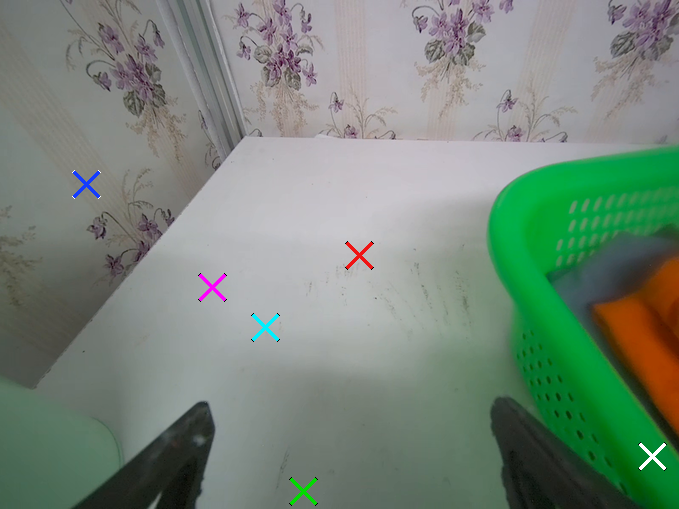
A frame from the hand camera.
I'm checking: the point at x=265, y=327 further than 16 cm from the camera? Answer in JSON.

{"value": true}

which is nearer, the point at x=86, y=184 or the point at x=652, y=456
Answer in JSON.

{"value": "point at x=652, y=456"}

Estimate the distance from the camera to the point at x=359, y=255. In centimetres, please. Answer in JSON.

{"value_cm": 25.5}

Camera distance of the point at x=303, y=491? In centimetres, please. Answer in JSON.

{"value_cm": 15.1}

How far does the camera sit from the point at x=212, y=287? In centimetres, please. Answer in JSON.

{"value_cm": 24.8}

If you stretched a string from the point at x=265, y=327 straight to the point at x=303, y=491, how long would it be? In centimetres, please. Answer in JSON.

{"value_cm": 10.0}

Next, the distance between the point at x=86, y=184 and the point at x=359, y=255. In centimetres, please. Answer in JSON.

{"value_cm": 26.7}

